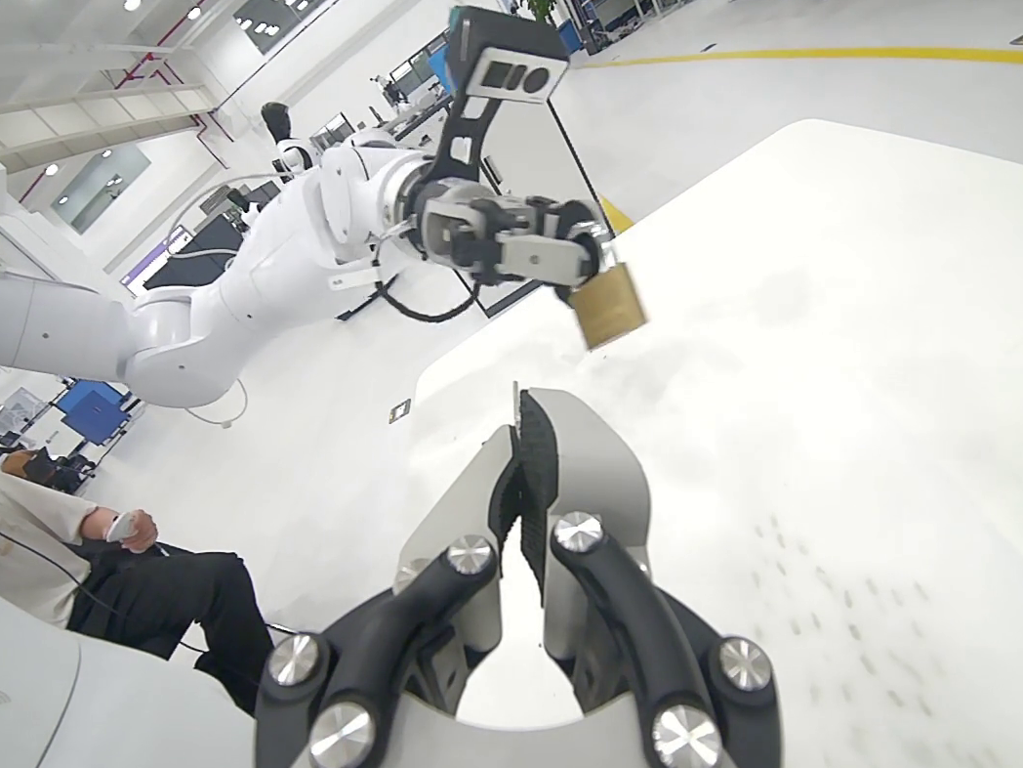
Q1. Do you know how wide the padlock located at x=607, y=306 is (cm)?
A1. 3.4 centimeters

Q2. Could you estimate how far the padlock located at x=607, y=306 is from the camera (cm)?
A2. 24.8 centimeters

